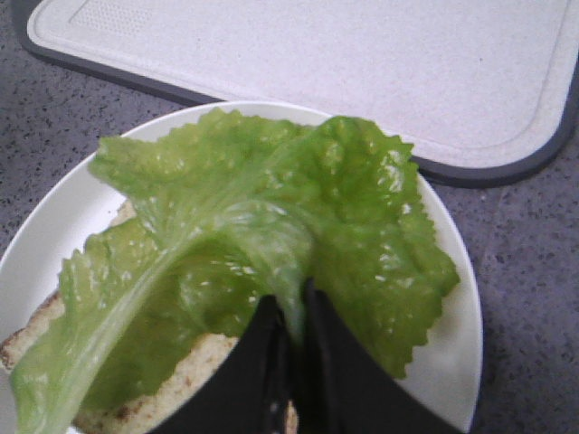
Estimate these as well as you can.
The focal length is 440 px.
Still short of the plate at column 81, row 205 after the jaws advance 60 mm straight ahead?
Yes.

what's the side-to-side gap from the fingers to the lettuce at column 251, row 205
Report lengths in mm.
Left by 13 mm.

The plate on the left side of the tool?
Yes.

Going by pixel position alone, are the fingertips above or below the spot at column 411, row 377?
Above.

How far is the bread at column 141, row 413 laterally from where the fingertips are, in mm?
Left by 51 mm.

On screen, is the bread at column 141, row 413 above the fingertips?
No.

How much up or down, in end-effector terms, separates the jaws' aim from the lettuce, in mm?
Up by 26 mm.

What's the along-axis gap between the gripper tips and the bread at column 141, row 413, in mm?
17 mm.

